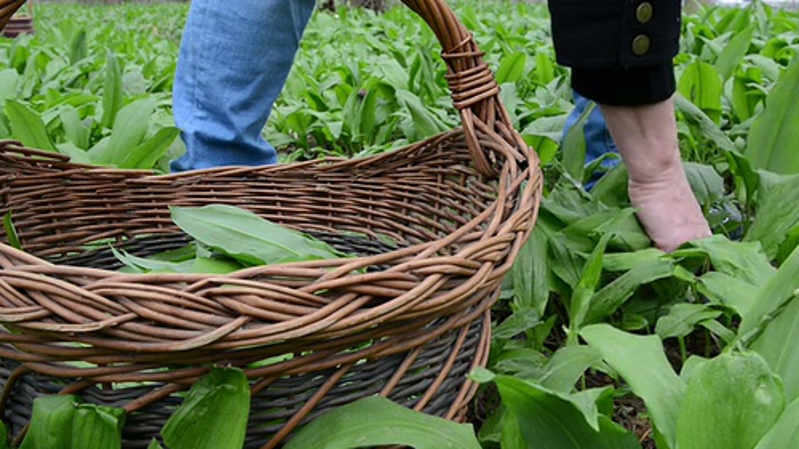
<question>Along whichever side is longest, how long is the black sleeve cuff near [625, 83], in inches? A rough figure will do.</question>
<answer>Maybe 5 in.</answer>
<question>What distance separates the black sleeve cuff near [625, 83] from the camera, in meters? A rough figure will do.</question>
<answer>1.68 m.</answer>
